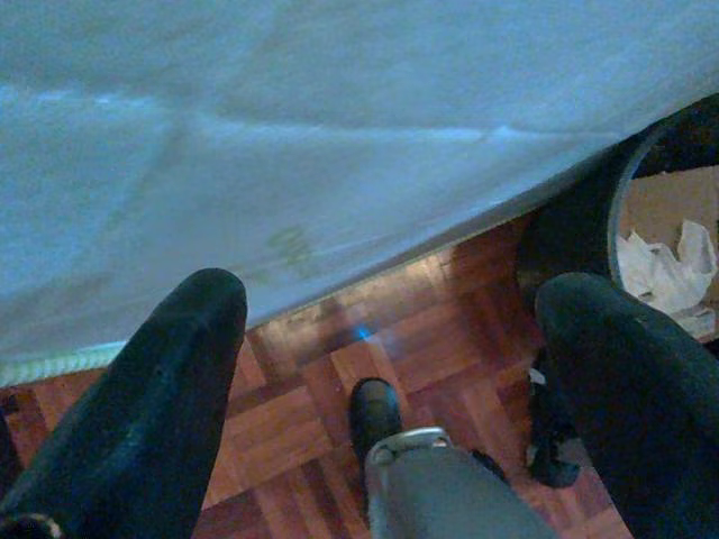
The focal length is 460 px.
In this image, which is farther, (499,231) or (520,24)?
(499,231)

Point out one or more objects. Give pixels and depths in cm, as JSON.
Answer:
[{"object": "reddish wooden parquet floor", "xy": [325, 381], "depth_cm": 62.6}]

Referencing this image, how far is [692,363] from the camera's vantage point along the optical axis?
6.4 cm

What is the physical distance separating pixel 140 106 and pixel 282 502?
0.65 metres

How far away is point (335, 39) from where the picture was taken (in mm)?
83

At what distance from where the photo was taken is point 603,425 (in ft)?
0.25

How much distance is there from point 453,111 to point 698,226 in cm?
50.2

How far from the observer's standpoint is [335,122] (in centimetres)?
11.5

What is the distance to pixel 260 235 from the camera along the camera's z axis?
17.7 cm

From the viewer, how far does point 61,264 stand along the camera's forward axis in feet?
0.41

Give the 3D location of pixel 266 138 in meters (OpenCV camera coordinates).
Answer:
(-0.022, -0.031, 0.107)

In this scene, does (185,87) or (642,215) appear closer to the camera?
(185,87)

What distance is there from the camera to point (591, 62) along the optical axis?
147 mm

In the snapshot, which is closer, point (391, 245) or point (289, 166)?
point (289, 166)

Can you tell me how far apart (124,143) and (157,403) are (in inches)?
2.06

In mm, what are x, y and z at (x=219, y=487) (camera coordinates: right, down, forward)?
(-189, 299, 615)

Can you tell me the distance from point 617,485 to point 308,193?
0.12m

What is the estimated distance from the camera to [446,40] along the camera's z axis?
9.9cm
